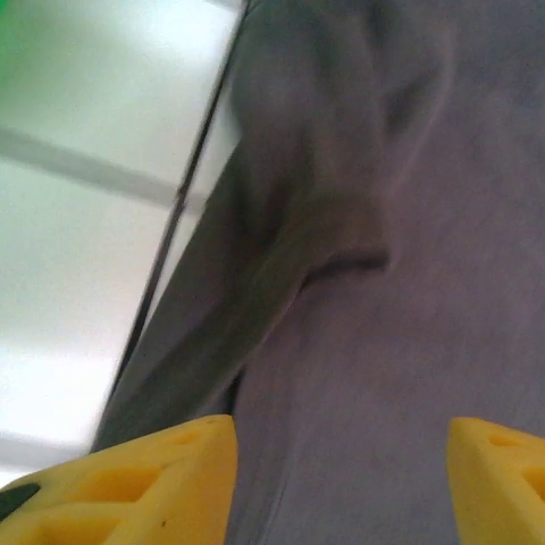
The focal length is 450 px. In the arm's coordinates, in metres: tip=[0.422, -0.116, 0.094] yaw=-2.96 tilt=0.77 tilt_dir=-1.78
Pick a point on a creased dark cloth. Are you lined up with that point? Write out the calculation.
Creased dark cloth: at (450, 261)
Going straight down, the gripper lands at: (264, 415)
Gap right in the image ~ 0.085 m
Gap up in the image ~ 0.068 m
Image right, in the arm's axes = (cos(yaw), sin(yaw)) = (cos(-2.96), sin(-2.96)) = (-0.984, -0.181)
Image up, in the arm's axes = (-sin(yaw), cos(yaw)) = (0.181, -0.984)
Move = gap right * image right + gap up * image up = 0.085 * (-0.984, -0.181) + 0.068 * (0.181, -0.984) = (-0.071, -0.082) m
Target = tip + move = (0.422, -0.116) + (-0.071, -0.082) = (0.351, -0.198) m
Distance to move = sqrt((-0.071)**2 + (-0.082)**2) = 0.108 m
Lined up (within 0.02 m)? 0.108 >= 0.02, so no
